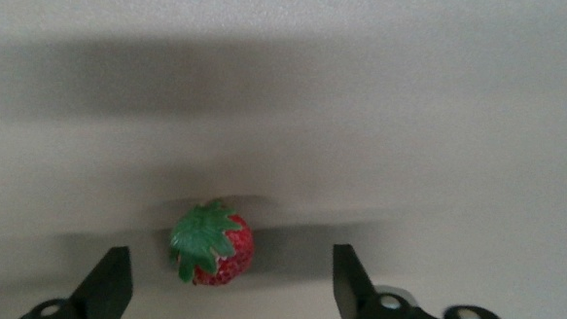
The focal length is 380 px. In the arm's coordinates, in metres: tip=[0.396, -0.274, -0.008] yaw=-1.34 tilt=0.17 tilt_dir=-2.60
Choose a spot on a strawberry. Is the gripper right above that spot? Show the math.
Strawberry: at (211, 243)
Where the gripper would land: (233, 263)
Gap right in the image ~ -0.008 m
Gap up in the image ~ 0.020 m
Image right, in the arm's axes = (cos(yaw), sin(yaw)) = (cos(-1.34), sin(-1.34)) = (0.229, -0.973)
Image up, in the arm's axes = (-sin(yaw), cos(yaw)) = (0.973, 0.229)
Move = gap right * image right + gap up * image up = -0.008 * (0.229, -0.973) + 0.020 * (0.973, 0.229) = (0.018, 0.012) m
Goal = tip + move = (0.396, -0.274) + (0.018, 0.012) = (0.414, -0.262) m
Distance to move = sqrt(0.018**2 + 0.012**2) = 0.022 m
Lined up (within 0.02 m)? 0.022 >= 0.02, so no
